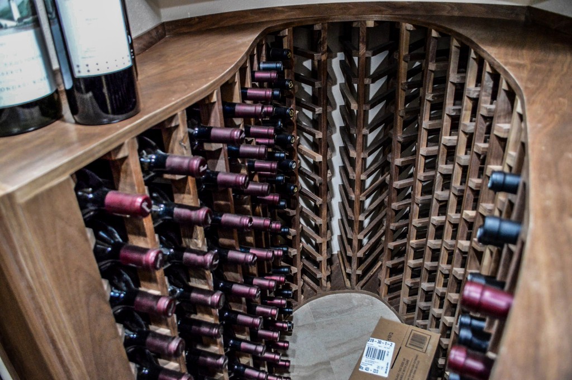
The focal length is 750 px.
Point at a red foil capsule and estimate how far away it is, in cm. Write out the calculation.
Position in the image: (486, 300)
Edge pixels: (462, 292), (509, 307)
Size in pixels = √((509 - 462)² + (307 - 292)²) = 49 px
Actual size ≈ 5.4 cm
Depth = focal length × actual size / size in pixels = 750 × 5.4 / 49 = 82.7 cm
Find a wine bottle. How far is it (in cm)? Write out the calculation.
Position in the image: (108, 198)
Edge pixels: (75, 187), (149, 211)
Size in pixels = √((149 - 75)² + (211 - 187)²) = 78 px
Actual size ≈ 10.2 cm
Depth = focal length × actual size / size in pixels = 750 × 10.2 / 78 = 98.1 cm
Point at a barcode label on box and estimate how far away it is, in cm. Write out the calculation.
Position in the image: (377, 357)
Edge pixels: (371, 373), (383, 340)
Size in pixels = √((383 - 371)² + (373 - 340)²) = 35 px
Actual size ≈ 7.7 cm
Depth = focal length × actual size / size in pixels = 750 × 7.7 / 35 = 165.0 cm
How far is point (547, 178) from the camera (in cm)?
88.5
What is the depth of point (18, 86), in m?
0.93
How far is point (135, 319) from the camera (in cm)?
111.3
